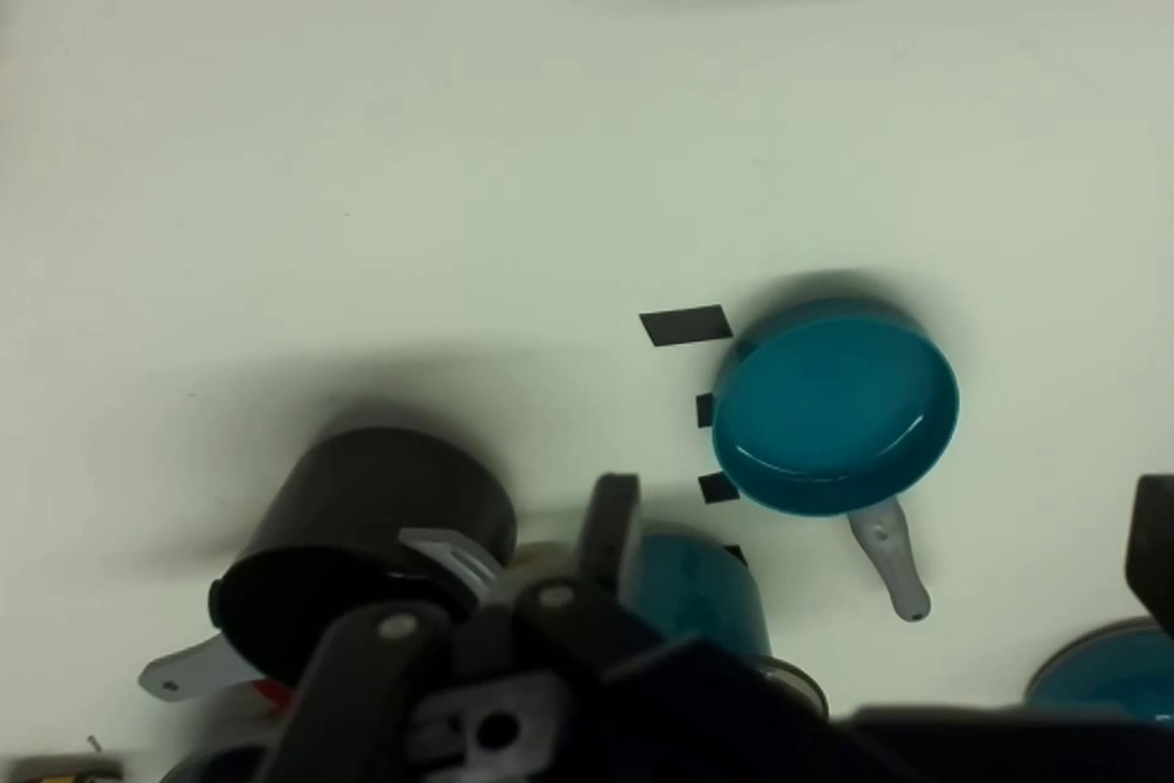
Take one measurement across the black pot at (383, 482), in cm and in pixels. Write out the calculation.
Physical span ≈ 13.0 cm
Opposite edges: (286, 682), (448, 445)
Span in pixels = √((448 − 286)² + (682 − 445)²) = 287 px
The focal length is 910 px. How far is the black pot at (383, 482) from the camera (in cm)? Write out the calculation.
Depth = focal length × physical span ÷ span in pixels = 910 × 13.0 ÷ 287 = 41.2 cm
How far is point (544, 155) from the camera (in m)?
0.361
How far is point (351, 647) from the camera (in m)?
0.104
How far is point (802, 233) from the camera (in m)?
0.391
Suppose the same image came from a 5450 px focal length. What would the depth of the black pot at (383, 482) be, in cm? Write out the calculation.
Depth = focal length × physical span ÷ span in pixels = 5450 × 13.0 ÷ 287 = 246.9 cm
